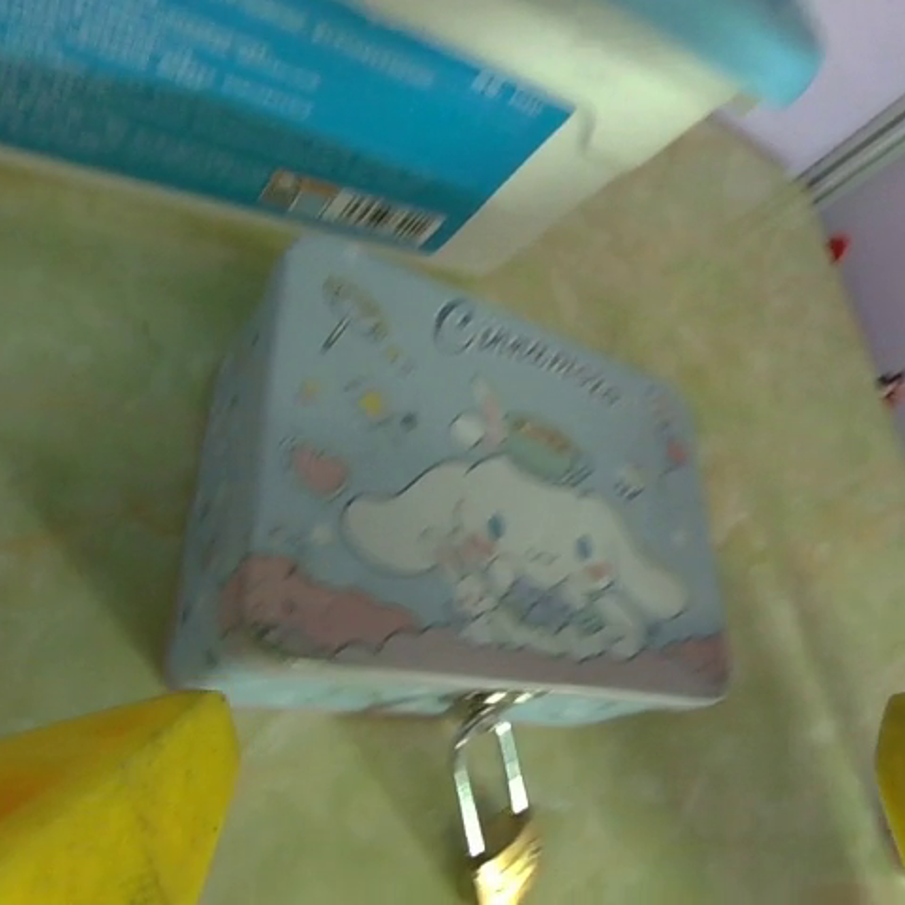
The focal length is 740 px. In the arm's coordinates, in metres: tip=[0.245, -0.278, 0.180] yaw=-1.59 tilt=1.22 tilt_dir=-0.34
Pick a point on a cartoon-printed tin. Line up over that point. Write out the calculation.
Cartoon-printed tin: pixel (447, 508)
Spot straight below the gripper: (162, 813)
Error right in the image ≈ 0.035 m
Error up in the image ≈ 0.077 m
Image right, in the arm's axes = (cos(yaw), sin(yaw)) = (cos(-1.59), sin(-1.59)) = (-0.019, -1.000)
Image up, in the arm's axes = (-sin(yaw), cos(yaw)) = (1.000, -0.019)
Move = error right · image right + error up · image up = 0.035 · (-0.019, -1.000) + 0.077 · (1.000, -0.019) = (0.076, -0.036) m
Goal = tip + move = (0.245, -0.278) + (0.076, -0.036) = (0.321, -0.314) m
Length of the move = √(0.076² + (-0.036)²) = 0.084 m
Lined up to begin with (within 0.02 m)? 0.084 ≥ 0.02, so no
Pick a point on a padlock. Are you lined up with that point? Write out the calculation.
Padlock: pixel (502, 872)
Spot straight below the gripper: (162, 813)
Error right in the image ≈ 0.103 m
Error up in the image ≈ -0.009 m
Image right, in the arm's axes = (cos(yaw), sin(yaw)) = (cos(-1.59), sin(-1.59)) = (-0.019, -1.000)
Image up, in the arm's axes = (-sin(yaw), cos(yaw)) = (1.000, -0.019)
Move = error right · image right + error up · image up = 0.103 · (-0.019, -1.000) + (-0.009) · (1.000, -0.019) = (-0.011, -0.103) m
Goal = tip + move = (0.245, -0.278) + (-0.011, -0.103) = (0.234, -0.381) m
Length of the move = √((-0.011)² + (-0.103)²) = 0.104 m
Lined up (within 0.02 m)? 0.104 ≥ 0.02, so no
